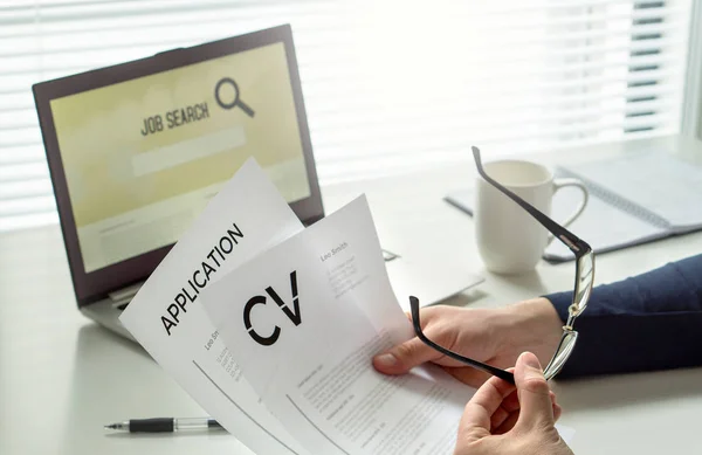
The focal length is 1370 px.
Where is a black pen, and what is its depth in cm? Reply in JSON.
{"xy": [165, 425], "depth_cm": 116.1}
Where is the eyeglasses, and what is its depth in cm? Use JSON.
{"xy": [573, 308], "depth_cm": 117.2}
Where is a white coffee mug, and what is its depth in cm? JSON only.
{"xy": [510, 220], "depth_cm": 136.7}
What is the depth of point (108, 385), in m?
1.229
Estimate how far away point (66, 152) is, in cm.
129.5
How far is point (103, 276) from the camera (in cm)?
132.8
